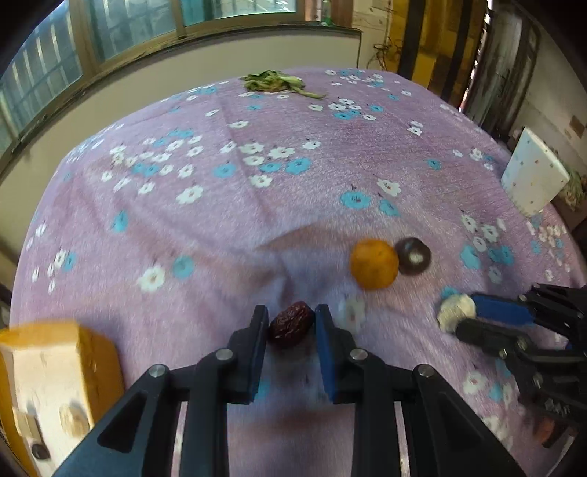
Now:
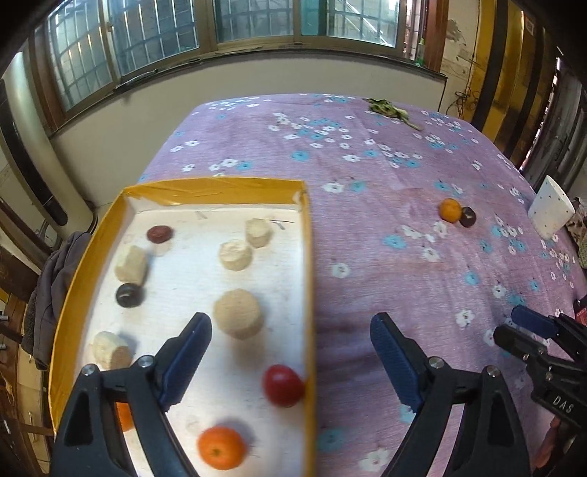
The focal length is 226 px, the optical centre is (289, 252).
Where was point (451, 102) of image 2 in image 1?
[371, 56]
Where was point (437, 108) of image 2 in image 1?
[354, 67]
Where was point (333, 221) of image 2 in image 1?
[151, 355]
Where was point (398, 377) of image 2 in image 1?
on the gripper
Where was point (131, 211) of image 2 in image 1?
[9, 354]
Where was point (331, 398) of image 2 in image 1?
out of view
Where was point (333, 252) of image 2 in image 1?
hidden
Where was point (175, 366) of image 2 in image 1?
on the gripper
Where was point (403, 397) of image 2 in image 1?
on the gripper
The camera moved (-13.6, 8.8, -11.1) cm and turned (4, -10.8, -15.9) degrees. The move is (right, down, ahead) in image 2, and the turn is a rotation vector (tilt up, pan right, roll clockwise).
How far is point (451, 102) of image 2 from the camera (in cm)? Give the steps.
Same point in image 1: (371, 56)
Lens distortion: too large to triangulate
Estimated depth ≈ 92.8 cm
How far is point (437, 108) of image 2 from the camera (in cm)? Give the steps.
Same point in image 1: (354, 67)
Lens distortion: too large to triangulate
Estimated depth ≈ 99.9 cm
